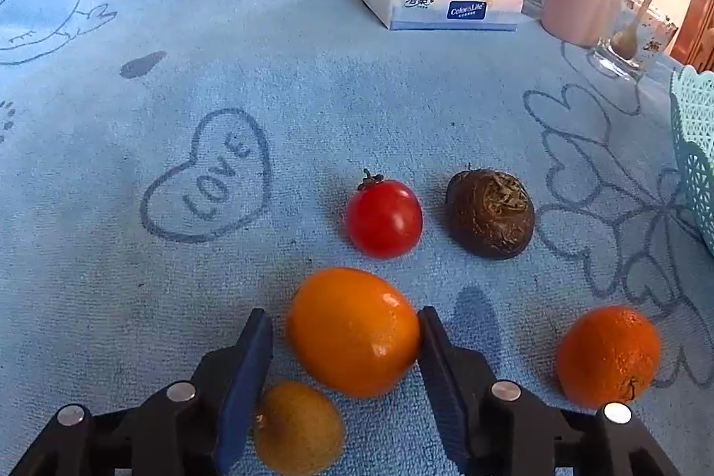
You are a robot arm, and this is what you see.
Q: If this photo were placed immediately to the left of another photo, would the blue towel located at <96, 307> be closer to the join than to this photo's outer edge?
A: No.
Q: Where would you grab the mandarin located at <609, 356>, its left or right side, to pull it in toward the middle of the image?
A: Left.
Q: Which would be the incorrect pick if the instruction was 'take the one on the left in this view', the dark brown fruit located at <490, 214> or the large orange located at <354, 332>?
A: The dark brown fruit.
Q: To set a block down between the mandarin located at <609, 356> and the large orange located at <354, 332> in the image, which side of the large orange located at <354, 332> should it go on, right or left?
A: Right.
